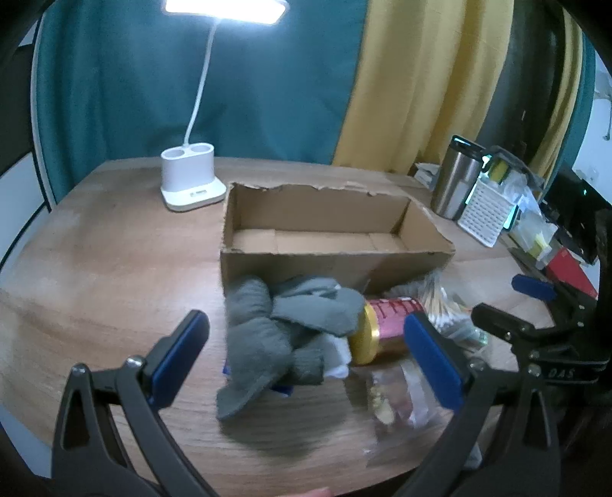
Input: Kindly provide the distance between the white perforated basket near (485,215) and the red can near (386,318). Give it in inches. Just the number.
Output: 15.0
Input: Looking at this photo, would you say the steel tumbler near (455,179) is nearer to the camera than the red can near (386,318)? True or false?
Output: false
Input: For the lit white desk lamp near (191,183) and the surface at (110,292), which is farther from the camera?
Output: lit white desk lamp near (191,183)
